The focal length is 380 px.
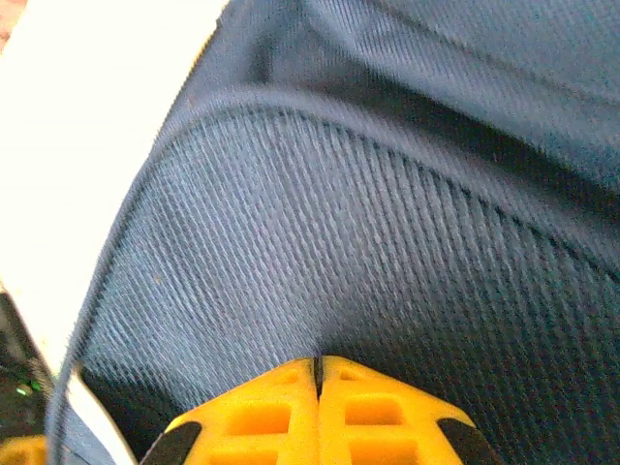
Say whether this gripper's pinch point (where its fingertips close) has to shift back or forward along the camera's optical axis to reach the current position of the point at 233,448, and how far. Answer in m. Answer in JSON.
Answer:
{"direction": "back", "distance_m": 0.035}

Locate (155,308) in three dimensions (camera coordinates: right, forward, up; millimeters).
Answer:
(-46, 111, -22)

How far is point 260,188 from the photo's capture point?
9.5 cm

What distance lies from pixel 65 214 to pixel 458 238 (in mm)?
329

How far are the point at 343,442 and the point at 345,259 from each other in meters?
0.039

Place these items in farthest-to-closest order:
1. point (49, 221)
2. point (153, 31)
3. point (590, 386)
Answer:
point (49, 221) → point (153, 31) → point (590, 386)

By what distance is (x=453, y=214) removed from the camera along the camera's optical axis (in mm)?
77

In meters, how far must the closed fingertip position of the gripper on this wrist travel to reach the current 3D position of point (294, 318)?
0.015

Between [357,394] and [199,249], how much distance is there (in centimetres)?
5.8

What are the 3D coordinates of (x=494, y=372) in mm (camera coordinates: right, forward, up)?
(38, 78, -29)

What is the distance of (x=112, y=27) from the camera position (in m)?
0.283

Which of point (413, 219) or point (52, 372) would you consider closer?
point (413, 219)

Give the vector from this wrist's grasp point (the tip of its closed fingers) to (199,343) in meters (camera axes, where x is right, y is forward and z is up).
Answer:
(-0.034, 0.014, 0.004)

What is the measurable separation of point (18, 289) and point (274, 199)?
360 millimetres

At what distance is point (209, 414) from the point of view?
0.065 m

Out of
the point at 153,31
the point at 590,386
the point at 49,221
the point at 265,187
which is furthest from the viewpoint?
the point at 49,221

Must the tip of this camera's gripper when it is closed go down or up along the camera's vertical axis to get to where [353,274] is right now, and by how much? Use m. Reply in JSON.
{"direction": "up", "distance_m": 0.026}

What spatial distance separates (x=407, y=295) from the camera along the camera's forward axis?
0.083 meters

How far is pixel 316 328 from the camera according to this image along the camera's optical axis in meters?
0.092

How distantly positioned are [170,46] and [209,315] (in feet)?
0.741

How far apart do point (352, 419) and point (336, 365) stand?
1.5 centimetres

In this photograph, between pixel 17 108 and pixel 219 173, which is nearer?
pixel 219 173

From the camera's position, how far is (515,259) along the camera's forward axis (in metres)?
0.074

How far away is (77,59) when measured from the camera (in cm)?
30.1

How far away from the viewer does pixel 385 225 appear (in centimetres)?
8.3

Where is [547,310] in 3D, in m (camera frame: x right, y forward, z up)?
(0.046, 0.073, -0.015)

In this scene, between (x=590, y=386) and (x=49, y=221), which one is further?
(x=49, y=221)
